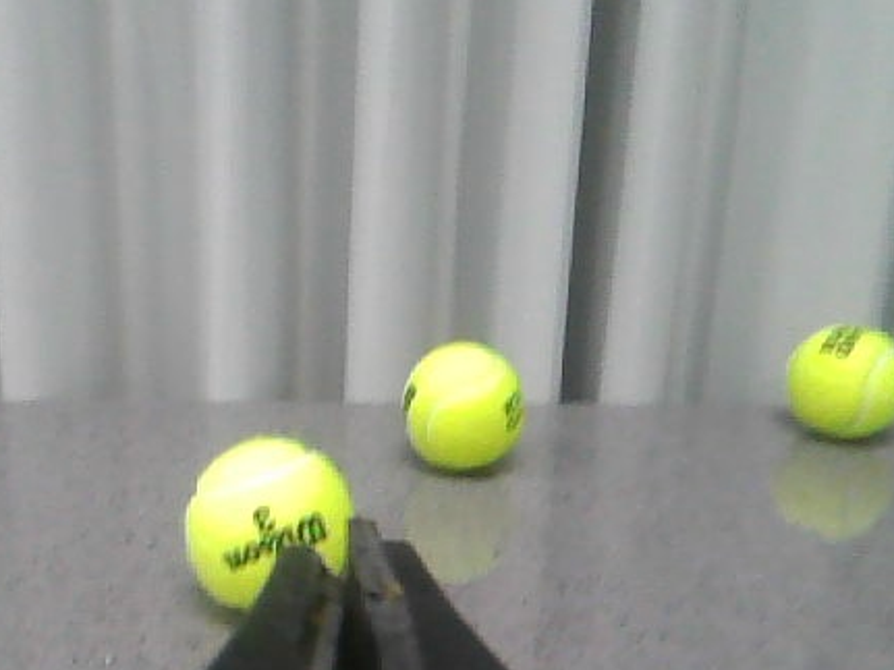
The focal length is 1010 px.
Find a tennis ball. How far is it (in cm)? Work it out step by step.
Location: (270, 496)
Edges: (187, 547), (345, 484)
Span in pixels = √((345 - 187)² + (547 - 484)²) = 170 px
Physical span ≈ 6.7 cm
Depth = focal length × physical span / span in pixels = 1010 × 6.7 / 170 = 39.8 cm
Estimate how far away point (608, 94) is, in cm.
65.6
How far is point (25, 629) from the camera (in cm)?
40.1
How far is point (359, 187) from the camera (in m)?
0.653
